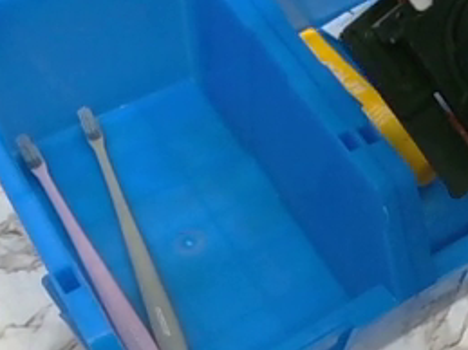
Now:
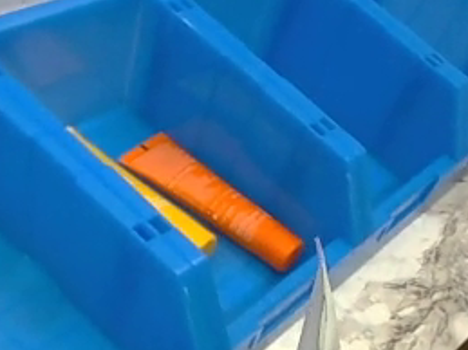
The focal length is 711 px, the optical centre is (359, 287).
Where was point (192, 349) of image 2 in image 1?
[388, 273]
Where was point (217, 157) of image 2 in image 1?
hidden
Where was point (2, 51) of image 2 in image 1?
out of view
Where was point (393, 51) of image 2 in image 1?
out of view
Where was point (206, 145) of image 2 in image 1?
hidden
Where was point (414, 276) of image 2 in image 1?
out of view
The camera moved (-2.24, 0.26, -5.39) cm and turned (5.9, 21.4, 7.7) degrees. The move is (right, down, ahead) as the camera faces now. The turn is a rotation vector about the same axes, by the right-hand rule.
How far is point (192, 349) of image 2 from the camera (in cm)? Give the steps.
Same point in image 1: (388, 273)
Lens distortion: small
Without the rotation = (388, 273) rotated by (-5.9, -21.4, -7.7) degrees = (116, 363)
Shift in x = 116 − 192 = -76 px
Pixels from centre = 116 − 359 = -243 px
Depth = (focal length × move right − pixels from centre × move ahead) ÷ shift = (711 × (-2.24) − (-243) × (-5.39)) ÷ (-76) = (-1592.64 − 1309.77) ÷ (-76) = -2902.41 ÷ (-76) = 38.2 cm
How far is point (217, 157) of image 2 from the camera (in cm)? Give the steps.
Same point in image 1: hidden, so can't triangulate
Depth by eye ≈ 53.3 cm
